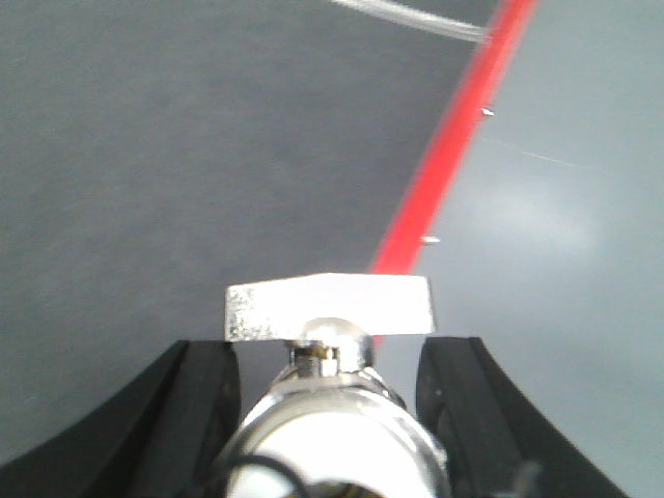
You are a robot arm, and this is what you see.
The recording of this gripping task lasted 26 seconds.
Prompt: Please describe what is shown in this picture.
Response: A shiny silvery fitting with a flat crosspiece is positioned between two black gripper fingers, above a dark-grey surface and a smoother grey surface separated by a red strip.

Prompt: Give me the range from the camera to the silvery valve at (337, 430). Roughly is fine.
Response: ~9 centimetres

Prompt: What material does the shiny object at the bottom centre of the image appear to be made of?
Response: It appears to be made of polished metal.

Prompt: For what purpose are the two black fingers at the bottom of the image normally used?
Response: Gripping and holding objects.

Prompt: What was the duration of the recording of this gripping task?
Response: The recording lasted 26 seconds.

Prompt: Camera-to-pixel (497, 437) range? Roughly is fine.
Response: ~8 centimetres

